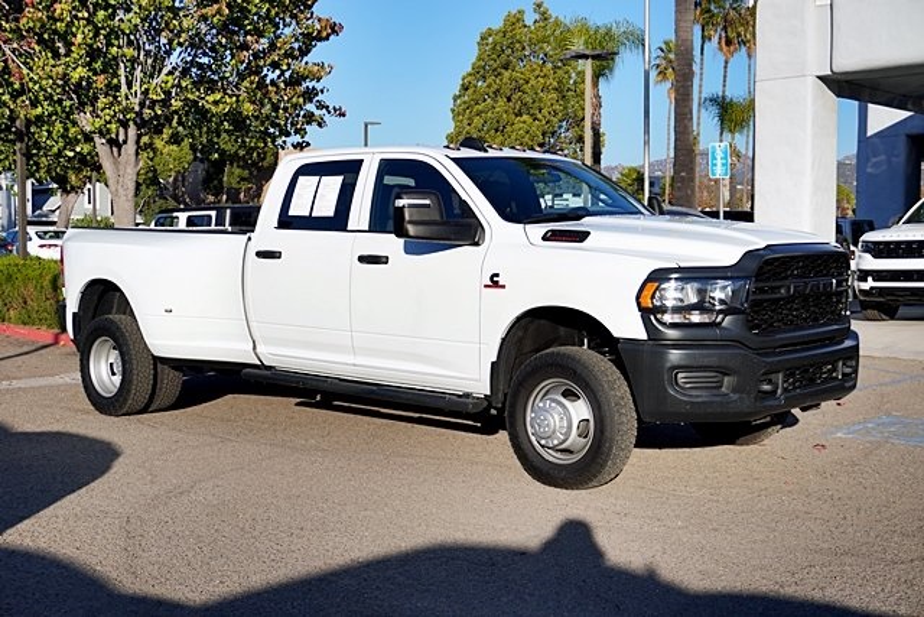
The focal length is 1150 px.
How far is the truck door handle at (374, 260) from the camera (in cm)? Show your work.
Opposite edges: (356, 259), (389, 259)
True size: about 20.4 cm
Size in pixels = 389 - 356 = 33 px
Depth = focal length * true size / size in pixels = 1150 * 20.4 / 33 = 710.9 cm
